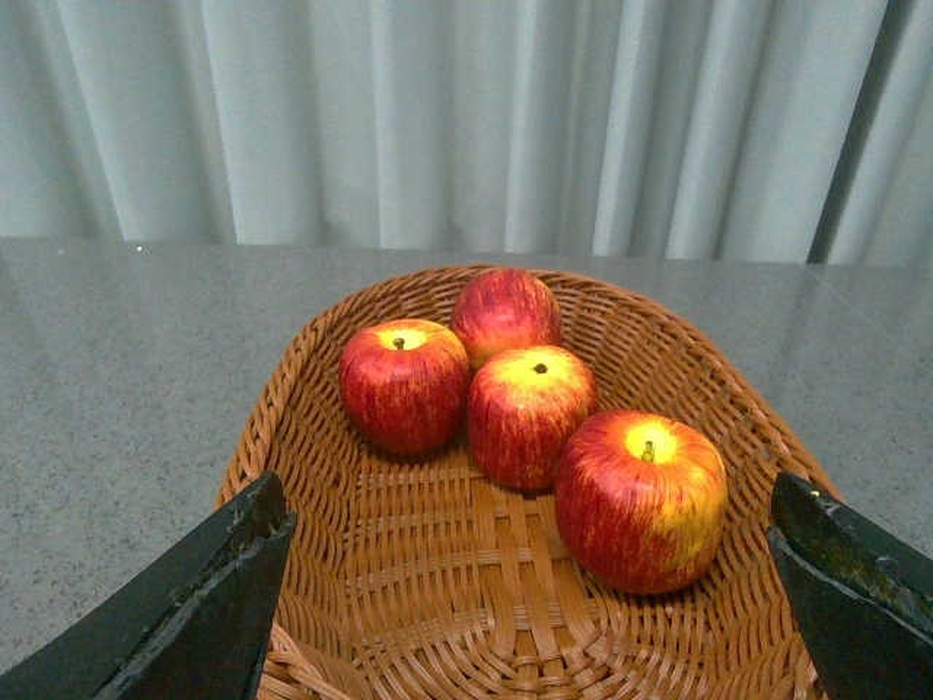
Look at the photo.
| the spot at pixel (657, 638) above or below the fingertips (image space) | below |
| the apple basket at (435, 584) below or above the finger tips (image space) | below |
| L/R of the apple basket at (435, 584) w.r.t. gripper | left |
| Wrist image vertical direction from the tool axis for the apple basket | down |
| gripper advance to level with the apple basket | 9.1 cm |
